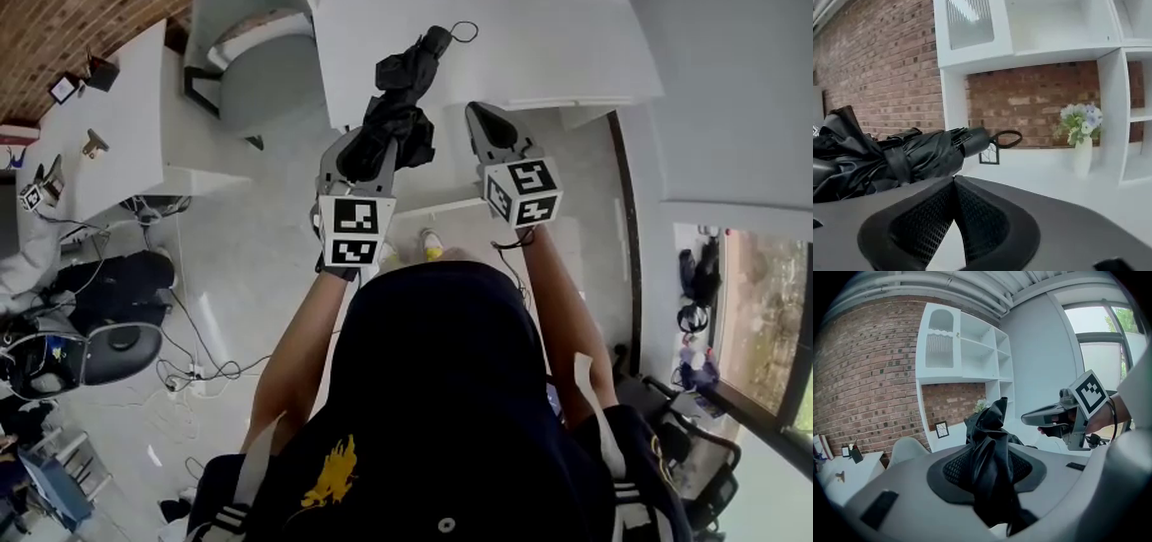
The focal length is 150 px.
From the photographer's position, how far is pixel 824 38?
1094 mm

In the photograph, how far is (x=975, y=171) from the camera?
2.504 feet

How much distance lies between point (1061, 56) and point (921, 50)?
845 millimetres

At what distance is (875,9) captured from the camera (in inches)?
32.28

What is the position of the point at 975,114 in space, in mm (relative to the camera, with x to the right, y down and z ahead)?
(-37, -120, 873)

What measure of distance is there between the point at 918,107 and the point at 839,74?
1.278 m

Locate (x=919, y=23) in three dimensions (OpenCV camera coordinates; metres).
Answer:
(-0.432, -0.780, 0.787)

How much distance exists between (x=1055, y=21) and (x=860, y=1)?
1847 millimetres

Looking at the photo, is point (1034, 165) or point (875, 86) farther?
point (875, 86)

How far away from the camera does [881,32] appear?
871 mm

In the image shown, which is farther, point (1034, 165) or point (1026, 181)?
point (1034, 165)

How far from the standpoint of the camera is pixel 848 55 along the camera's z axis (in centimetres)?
102.8

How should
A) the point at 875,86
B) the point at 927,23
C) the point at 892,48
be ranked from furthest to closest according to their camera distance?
the point at 875,86 > the point at 892,48 > the point at 927,23

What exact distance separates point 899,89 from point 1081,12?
124.8cm

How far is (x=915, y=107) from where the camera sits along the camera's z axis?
0.969 meters

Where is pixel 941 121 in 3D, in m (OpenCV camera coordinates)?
(-0.266, -0.086, 0.946)

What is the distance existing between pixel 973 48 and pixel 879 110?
3.434 feet

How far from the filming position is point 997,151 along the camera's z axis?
803 millimetres

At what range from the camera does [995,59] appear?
19.95 inches

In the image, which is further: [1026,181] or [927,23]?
[927,23]

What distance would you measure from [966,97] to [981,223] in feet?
2.715

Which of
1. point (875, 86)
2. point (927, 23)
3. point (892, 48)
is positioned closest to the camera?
point (927, 23)

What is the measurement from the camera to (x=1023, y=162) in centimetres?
79.5
